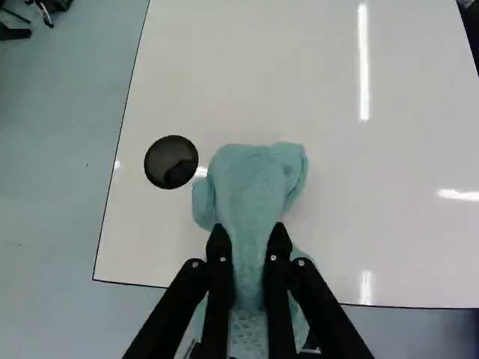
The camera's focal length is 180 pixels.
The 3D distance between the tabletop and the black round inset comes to 285 millimetres.
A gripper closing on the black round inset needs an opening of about 90 millimetres.
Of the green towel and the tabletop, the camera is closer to the green towel.
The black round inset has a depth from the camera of 285 millimetres.
